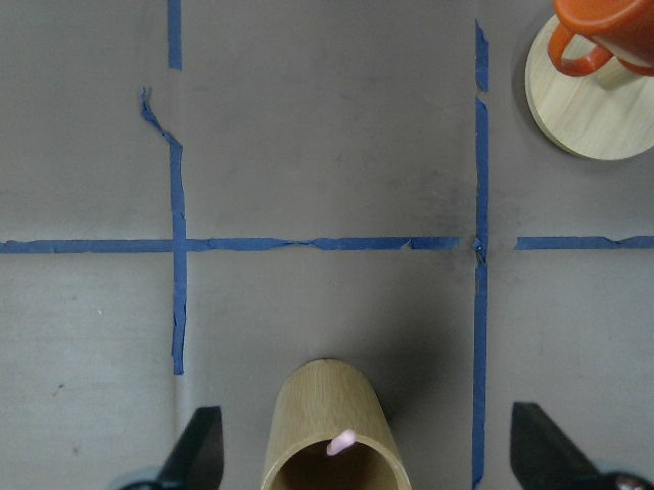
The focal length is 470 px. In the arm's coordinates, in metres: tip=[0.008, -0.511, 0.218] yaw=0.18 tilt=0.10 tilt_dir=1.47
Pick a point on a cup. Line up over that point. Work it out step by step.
Cup: pixel (618, 26)
Going straight down, the gripper lands at: (338, 320)
Error right in the image ≈ 0.129 m
Error up in the image ≈ 0.162 m
Image right, in the arm's axes = (cos(yaw), sin(yaw)) = (cos(0.18), sin(0.18)) = (0.984, 0.179)
Image up, in the arm's axes = (-sin(yaw), cos(yaw)) = (-0.179, 0.984)
Move = error right × image right + error up × image up = 0.129 × (0.984, 0.179) + 0.162 × (-0.179, 0.984) = (0.098, 0.182) m
Target = tip + move = (0.008, -0.511) + (0.098, 0.182) = (0.106, -0.329) m
Distance to move = √(0.098² + 0.182²) = 0.207 m
Already lined up (within 0.02 m)? 0.207 ≥ 0.02, so no
